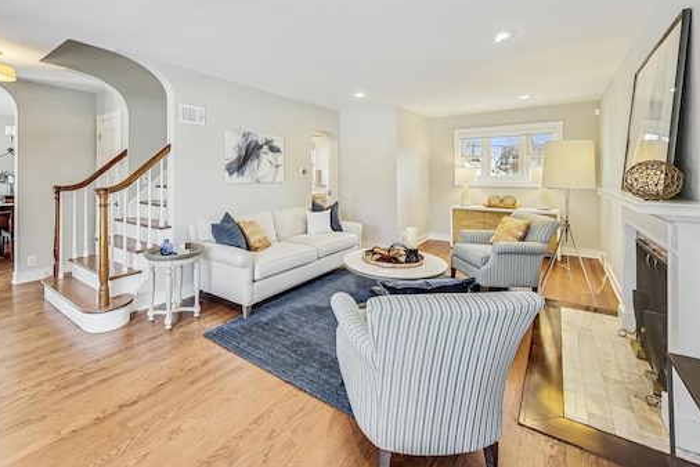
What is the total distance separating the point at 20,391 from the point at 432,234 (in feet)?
22.0

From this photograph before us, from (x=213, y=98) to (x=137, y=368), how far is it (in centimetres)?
293

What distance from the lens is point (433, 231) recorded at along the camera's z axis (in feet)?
24.7

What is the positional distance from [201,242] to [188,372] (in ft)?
5.23

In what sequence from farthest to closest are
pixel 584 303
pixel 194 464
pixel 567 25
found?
pixel 584 303 > pixel 567 25 > pixel 194 464

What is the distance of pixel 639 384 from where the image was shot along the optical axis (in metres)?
2.48

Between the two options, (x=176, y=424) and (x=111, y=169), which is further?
(x=111, y=169)

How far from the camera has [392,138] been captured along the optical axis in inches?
234

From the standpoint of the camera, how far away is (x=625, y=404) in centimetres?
228

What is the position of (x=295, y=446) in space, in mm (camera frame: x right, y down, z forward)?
(-284, 1060, 1775)

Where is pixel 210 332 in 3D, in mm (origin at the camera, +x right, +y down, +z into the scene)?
(-1212, 847, 2959)

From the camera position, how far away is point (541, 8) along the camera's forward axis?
2612mm

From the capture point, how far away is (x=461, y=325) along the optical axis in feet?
4.56

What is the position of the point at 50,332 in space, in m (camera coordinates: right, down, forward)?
(-2.58, 0.85, 2.80)

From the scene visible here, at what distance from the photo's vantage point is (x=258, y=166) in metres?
4.55

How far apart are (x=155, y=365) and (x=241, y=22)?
263 centimetres

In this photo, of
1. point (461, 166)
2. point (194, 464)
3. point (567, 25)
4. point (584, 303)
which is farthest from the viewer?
point (461, 166)

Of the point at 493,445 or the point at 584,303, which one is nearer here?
the point at 493,445

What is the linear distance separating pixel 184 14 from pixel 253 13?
508 mm

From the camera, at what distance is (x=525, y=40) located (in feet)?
10.5

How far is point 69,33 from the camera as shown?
104 inches

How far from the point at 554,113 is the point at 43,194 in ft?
25.6

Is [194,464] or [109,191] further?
[109,191]
